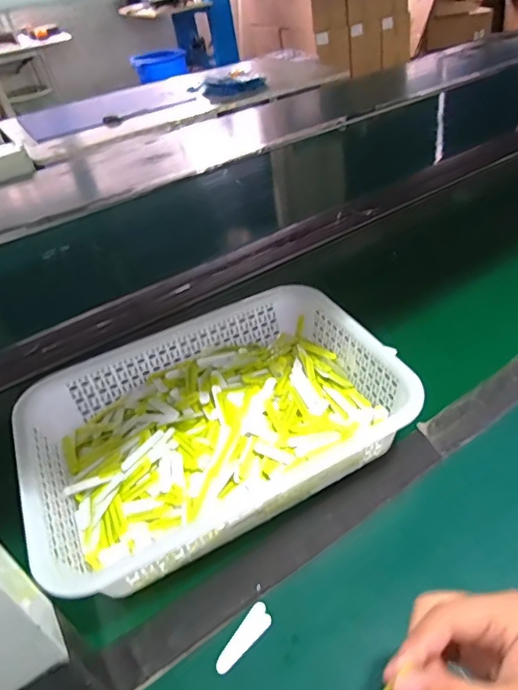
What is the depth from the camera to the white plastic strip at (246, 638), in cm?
39.4
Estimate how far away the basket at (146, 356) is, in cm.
52.6
